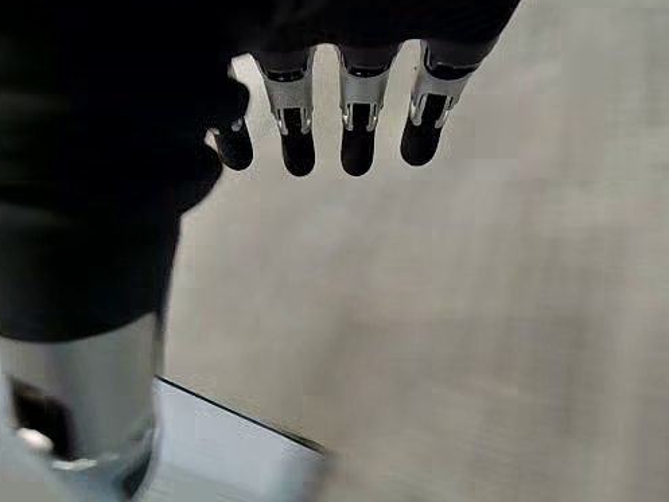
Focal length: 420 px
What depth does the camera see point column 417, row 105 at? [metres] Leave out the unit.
0.172
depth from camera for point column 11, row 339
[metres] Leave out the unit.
0.066
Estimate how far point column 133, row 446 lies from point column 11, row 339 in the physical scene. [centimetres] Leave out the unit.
2.6
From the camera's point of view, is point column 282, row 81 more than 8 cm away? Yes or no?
yes
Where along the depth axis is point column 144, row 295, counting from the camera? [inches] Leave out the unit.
2.8
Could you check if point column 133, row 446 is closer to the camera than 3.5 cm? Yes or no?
no
